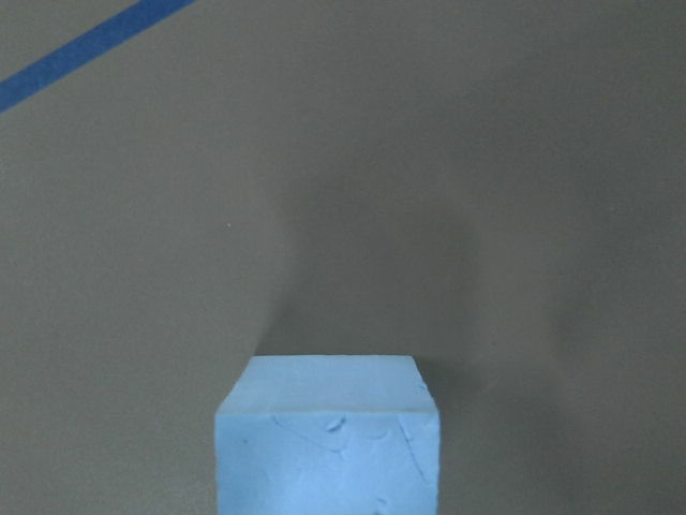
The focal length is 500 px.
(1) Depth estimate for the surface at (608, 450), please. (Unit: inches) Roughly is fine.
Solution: It's roughly 8 in from the lens.
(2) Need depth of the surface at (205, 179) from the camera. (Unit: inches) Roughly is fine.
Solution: Roughly 8 in from the viewpoint.
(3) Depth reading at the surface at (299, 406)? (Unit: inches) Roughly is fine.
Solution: That's 6 in.
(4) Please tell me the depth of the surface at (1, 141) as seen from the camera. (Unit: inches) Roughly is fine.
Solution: Its depth is about 8 in.
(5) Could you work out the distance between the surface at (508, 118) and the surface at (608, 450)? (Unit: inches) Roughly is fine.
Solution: Roughly 5 in in a straight line.
